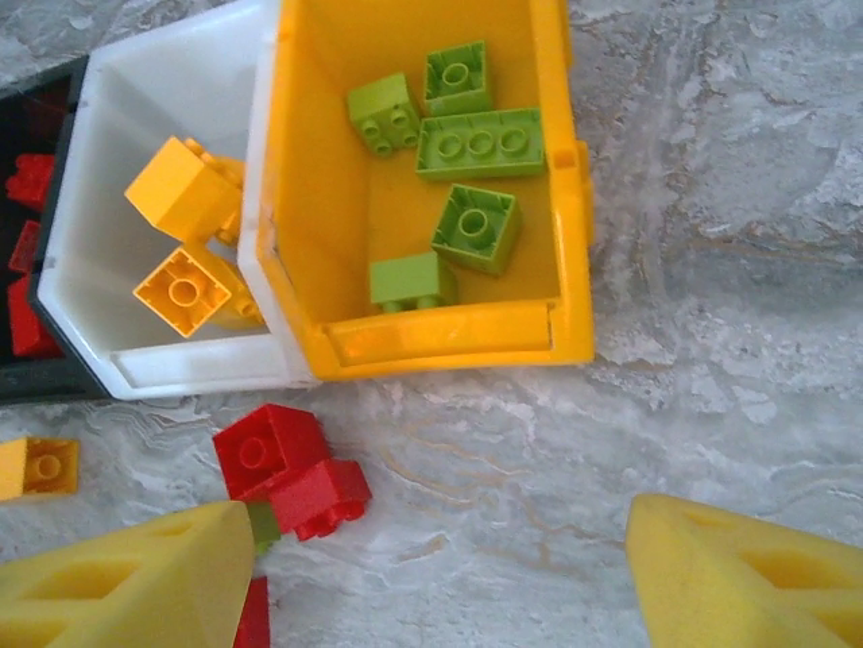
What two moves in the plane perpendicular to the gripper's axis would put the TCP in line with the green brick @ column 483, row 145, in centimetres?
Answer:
right 2.4 cm, then up 4.2 cm
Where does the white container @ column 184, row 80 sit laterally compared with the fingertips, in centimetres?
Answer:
left 13.7 cm
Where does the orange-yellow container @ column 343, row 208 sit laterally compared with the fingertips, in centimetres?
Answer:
left 4.4 cm
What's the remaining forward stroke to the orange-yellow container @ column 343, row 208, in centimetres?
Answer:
18.5 cm
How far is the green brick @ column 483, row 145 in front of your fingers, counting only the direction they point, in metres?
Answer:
0.201 m
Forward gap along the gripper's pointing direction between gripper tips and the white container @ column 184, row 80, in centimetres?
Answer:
24.8 cm
